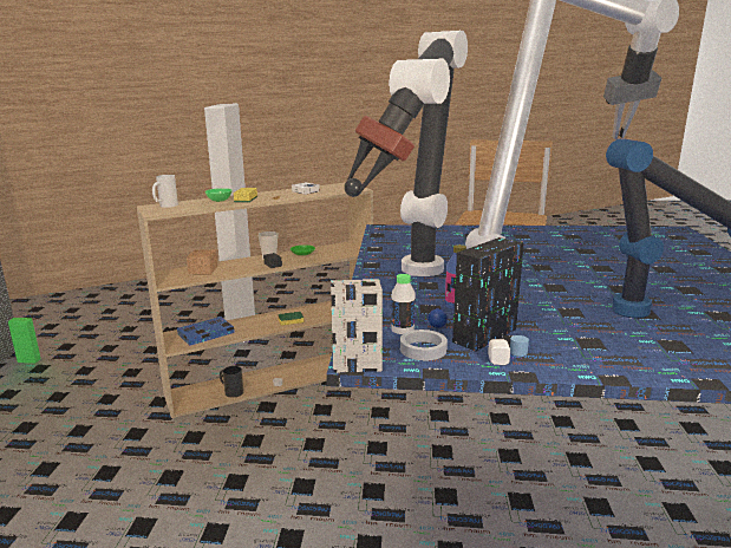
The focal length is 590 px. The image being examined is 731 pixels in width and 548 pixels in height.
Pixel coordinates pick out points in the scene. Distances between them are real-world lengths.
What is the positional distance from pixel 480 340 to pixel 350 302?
31.1cm

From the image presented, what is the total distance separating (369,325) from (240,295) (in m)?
1.740

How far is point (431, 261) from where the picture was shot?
169.0 centimetres

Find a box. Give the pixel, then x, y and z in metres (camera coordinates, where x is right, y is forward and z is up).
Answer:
(487, 292), at (0.246, 1.217, -0.038)

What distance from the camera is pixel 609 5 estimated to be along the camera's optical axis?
53.20 inches

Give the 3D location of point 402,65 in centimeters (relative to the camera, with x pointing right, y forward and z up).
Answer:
(7.8, 128.1, 44.8)

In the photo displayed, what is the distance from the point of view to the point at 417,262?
1.686 metres

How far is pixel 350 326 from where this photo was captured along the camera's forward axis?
1125mm

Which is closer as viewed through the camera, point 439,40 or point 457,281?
point 457,281

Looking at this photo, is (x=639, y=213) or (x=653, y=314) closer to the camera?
(x=639, y=213)

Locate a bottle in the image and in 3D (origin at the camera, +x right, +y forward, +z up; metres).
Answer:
(403, 305), at (0.082, 1.299, -0.069)

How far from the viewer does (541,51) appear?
1.381 m

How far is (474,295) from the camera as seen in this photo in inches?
47.64

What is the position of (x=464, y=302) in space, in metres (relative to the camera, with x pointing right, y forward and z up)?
(0.204, 1.232, -0.060)

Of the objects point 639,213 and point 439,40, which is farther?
point 439,40

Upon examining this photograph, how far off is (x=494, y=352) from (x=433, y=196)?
1.900 feet

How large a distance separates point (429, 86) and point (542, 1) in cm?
35.3

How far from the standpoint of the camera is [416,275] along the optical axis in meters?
1.674

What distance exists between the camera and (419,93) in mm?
1269
